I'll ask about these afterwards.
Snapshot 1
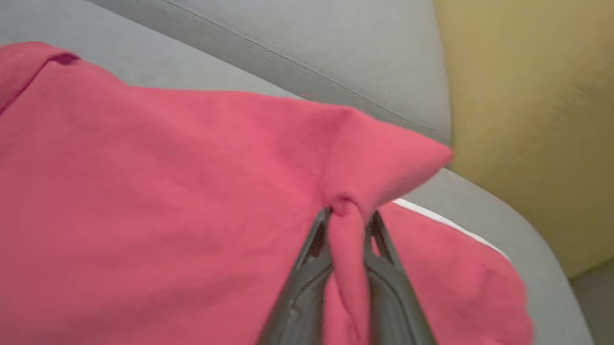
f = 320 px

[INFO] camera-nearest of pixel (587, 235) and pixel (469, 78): Pixel (587, 235)
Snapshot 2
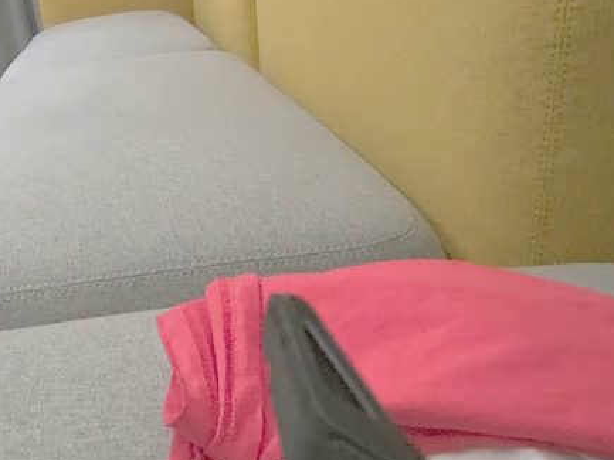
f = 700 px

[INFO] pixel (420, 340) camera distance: 26.1 cm
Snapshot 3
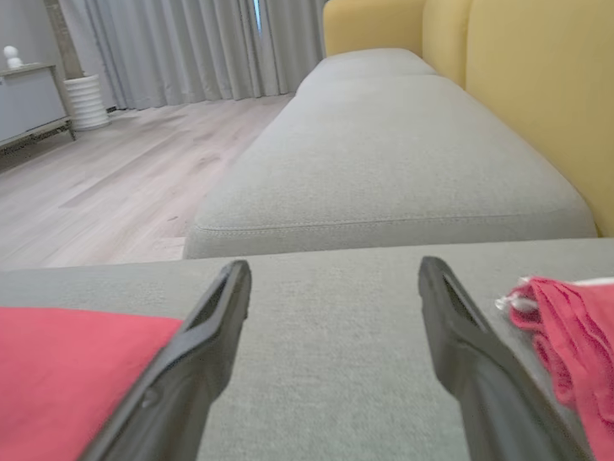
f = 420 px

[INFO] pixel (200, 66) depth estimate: 356.3 cm
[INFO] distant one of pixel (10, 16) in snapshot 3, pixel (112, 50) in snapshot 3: Pixel (112, 50) in snapshot 3
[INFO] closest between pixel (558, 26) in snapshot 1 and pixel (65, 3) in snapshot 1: Pixel (65, 3) in snapshot 1
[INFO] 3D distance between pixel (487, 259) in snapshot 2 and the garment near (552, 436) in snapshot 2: 43.8 cm
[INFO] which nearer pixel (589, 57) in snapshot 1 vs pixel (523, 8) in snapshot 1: Pixel (589, 57) in snapshot 1
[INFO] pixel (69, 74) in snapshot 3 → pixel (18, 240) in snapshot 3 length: 207.7 cm
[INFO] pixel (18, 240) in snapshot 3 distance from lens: 147.3 cm
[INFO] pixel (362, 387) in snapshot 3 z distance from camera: 22.7 cm
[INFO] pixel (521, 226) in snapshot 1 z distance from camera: 35.9 cm
